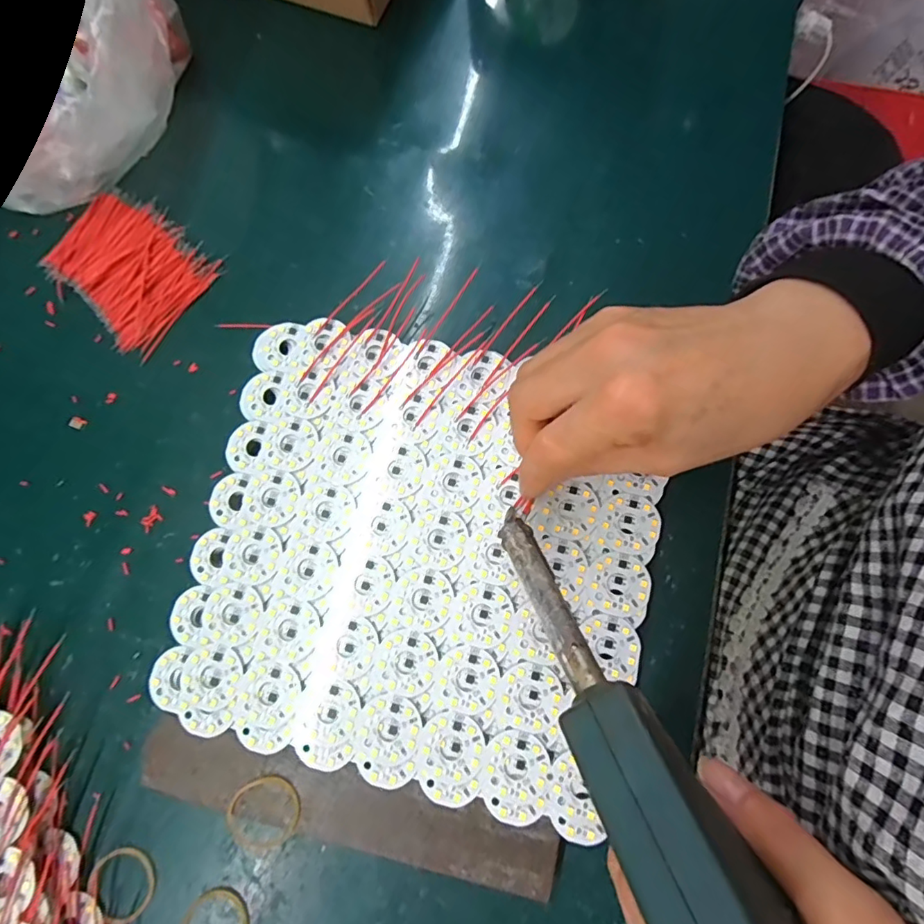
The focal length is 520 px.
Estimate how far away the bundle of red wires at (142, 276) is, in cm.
33.1
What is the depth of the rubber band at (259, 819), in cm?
24.6
